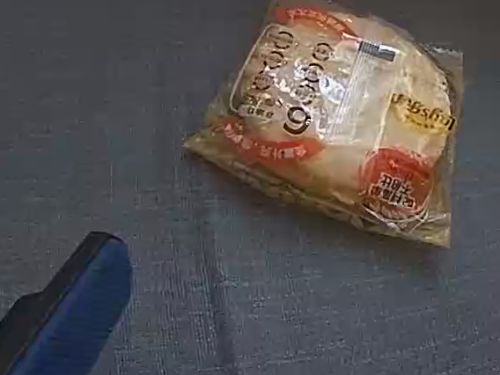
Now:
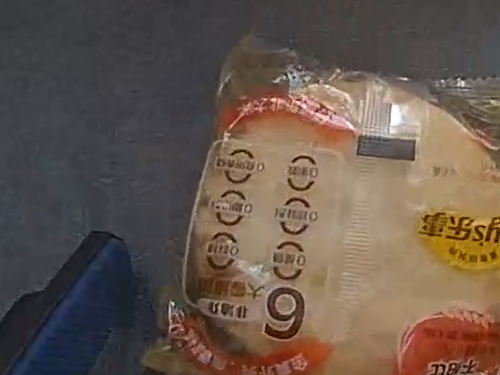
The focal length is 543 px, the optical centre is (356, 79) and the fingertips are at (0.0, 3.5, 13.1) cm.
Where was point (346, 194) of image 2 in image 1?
[348, 70]
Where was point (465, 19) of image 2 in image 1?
[439, 13]
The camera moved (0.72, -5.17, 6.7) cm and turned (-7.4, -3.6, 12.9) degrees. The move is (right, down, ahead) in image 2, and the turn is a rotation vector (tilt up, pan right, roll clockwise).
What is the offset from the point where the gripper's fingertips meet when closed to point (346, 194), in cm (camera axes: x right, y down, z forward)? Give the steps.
In image 1: (348, 70)
Lens distortion: small
Without the rotation = (348, 70) rotated by (7.4, 3.6, -12.9) degrees = (372, -2)
Disparity in y = -2 - 194 = -196 px
Pixels from centre = -2 - 79 = -81 px
Depth = (focal length × move down - pixels from centre × move ahead) / disparity = (543 × (-5.17) - (-81) × 6.7) / (-196) = (-2807.31 - (-542.7)) / (-196) = -2264.61 / (-196) = 11.6 cm
Right of the camera = (x - centre x) × depth / focal length = (346 - 356) × 11.6 / 543 = -0.2 cm
Down from the camera = (y - centre y) × depth / focal length = (194 - 79) × 11.6 / 543 = 2.5 cm
Offset = (right, down, depth) - fingertips = (-0.2, 2.5, 11.6) - (0.0, 3.5, 13.1) = (-0.2, -1.0, -1.5) cm
Is that point where the fingertips would close? maybe
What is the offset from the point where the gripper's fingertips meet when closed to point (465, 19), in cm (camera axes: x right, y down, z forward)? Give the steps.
In image 1: (439, 13)
Lens distortion: small
Without the rotation = (439, 13) rotated by (7.4, 3.6, -12.9) degrees = (451, -82)
Disparity in y = -82 - 19 = -101 px
Pixels from centre = -82 - 79 = -161 px
Depth = (focal length × move down - pixels from centre × move ahead) / disparity = (543 × (-5.17) - (-161) × 6.7) / (-101) = (-2807.31 - (-1078.7)) / (-101) = -1728.61 / (-101) = 17.1 cm
Right of the camera = (x - centre x) × depth / focal length = (465 - 356) × 17.1 / 543 = 3.4 cm
Down from the camera = (y - centre y) × depth / focal length = (19 - 79) × 17.1 / 543 = -1.9 cm
Offset = (right, down, depth) - fingertips = (3.4, -1.9, 17.1) - (0.0, 3.5, 13.1) = (3.4, -5.4, 4.0) cm
Is that point where the fingertips would close? no
